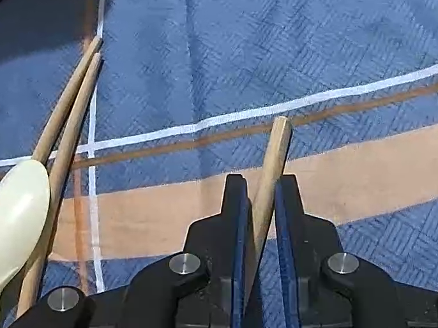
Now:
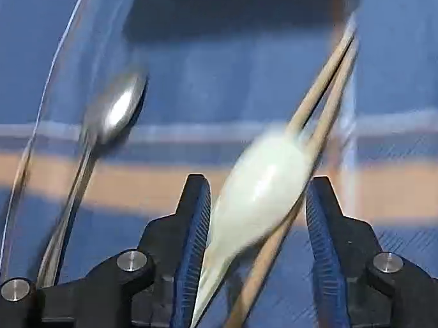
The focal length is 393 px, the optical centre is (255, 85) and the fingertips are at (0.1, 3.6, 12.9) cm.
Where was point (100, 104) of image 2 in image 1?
out of view
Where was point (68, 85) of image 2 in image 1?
out of view
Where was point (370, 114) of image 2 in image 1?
[112, 130]
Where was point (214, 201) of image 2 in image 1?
out of view
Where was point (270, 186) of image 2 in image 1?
[21, 218]
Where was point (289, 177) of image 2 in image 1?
[37, 207]
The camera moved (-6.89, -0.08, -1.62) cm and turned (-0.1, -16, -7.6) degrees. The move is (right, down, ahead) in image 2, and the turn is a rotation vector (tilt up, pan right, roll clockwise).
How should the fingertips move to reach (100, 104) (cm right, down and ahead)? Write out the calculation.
In image 1: out of view, so can't triangulate
Depth ≈ 23.8 cm
Right of the camera ≈ -9.9 cm
Down from the camera ≈ 1.2 cm
From the fingertips = (right, down, depth) - fingertips = (-9.9, 1.2, 23.8) - (0.1, 3.6, 12.9) = (-10.0, -2.4, 10.9) cm
Between the fingers? no
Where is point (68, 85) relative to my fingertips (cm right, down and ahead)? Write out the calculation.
In image 1: out of view, so can't triangulate
Depth ≈ 26.2 cm
Right of the camera ≈ -13.6 cm
Down from the camera ≈ 0.0 cm
From the fingertips = (right, down, depth) - fingertips = (-13.6, 0.0, 26.2) - (0.1, 3.6, 12.9) = (-13.7, -3.6, 13.3) cm
Between the fingers? no
